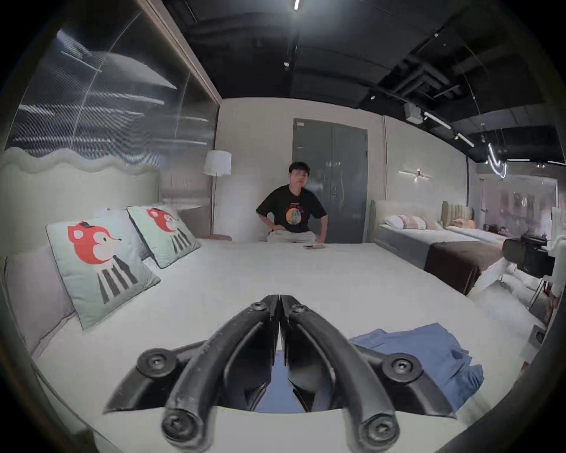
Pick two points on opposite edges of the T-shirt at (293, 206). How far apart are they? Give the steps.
True span ≈ 43.0 cm
Opposite edges: (282, 225), (305, 189)
Span in pixels = √((305 − 282)² + (225 − 189)²) = 43 px
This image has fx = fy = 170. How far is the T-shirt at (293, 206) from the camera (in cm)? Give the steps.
Depth = focal length × true span ÷ span in pixels = 170 × 43.0 ÷ 43 = 170.0 cm
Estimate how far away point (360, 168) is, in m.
2.79
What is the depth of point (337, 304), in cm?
53.7
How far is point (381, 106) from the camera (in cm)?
257.8
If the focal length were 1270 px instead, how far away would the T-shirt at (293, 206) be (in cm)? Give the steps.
Depth = focal length × true span ÷ span in pixels = 1270 × 43.0 ÷ 43 = 1270.0 cm
